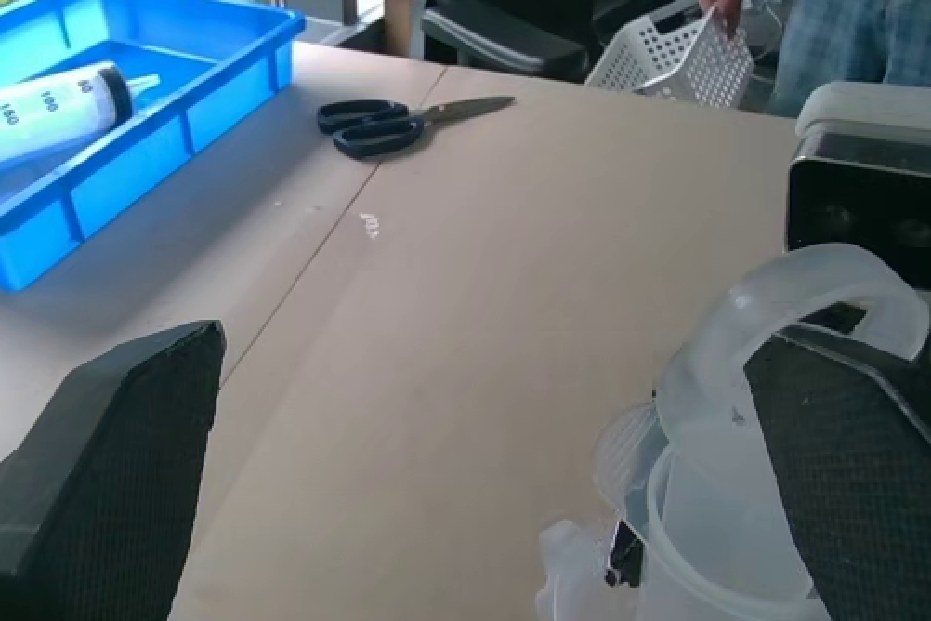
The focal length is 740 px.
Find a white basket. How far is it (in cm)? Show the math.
Pixel: (697, 64)
Edge pixels: (615, 37), (751, 58)
Size in the image = √((751 − 615)² + (58 − 37)²) = 138 px
Physical size ≈ 16.5 cm
Distance from the camera = focal length × physical size / size in the image = 740 × 16.5 / 138 = 88.5 cm
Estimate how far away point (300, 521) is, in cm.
31.8
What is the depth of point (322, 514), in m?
0.322
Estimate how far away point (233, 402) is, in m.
0.368
